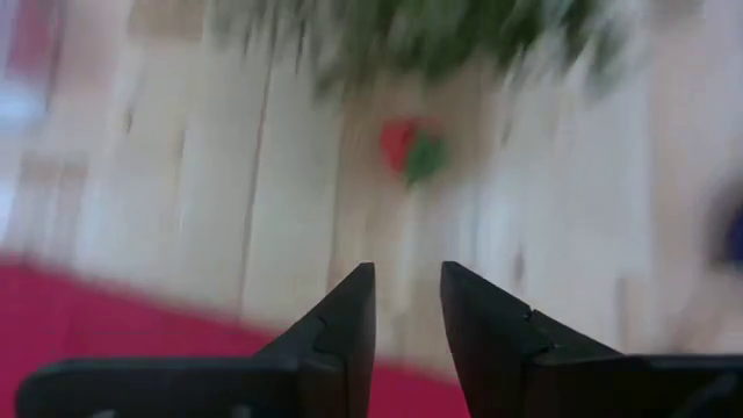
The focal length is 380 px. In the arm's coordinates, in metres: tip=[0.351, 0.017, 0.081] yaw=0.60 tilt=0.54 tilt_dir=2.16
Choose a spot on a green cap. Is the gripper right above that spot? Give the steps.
Green cap: at (426, 157)
Going straight down, the gripper lands at: (391, 278)
Error right in the picture ≈ 0.020 m
Error up in the picture ≈ 0.066 m
Picture right, in the arm's axes = (cos(yaw), sin(yaw)) = (cos(0.60), sin(0.60)) = (0.825, 0.565)
Picture up, in the arm's axes = (-sin(yaw), cos(yaw)) = (-0.565, 0.825)
Move = error right * picture right + error up * picture up = 0.020 * (0.825, 0.565) + 0.066 * (-0.565, 0.825) = (-0.021, 0.066) m
Target = tip + move = (0.351, 0.017) + (-0.021, 0.066) = (0.330, 0.083) m
Distance to move = sqrt((-0.021)^2 + 0.066^2) = 0.069 m
Lined up (within 0.02 m)? 0.069 >= 0.02, so no
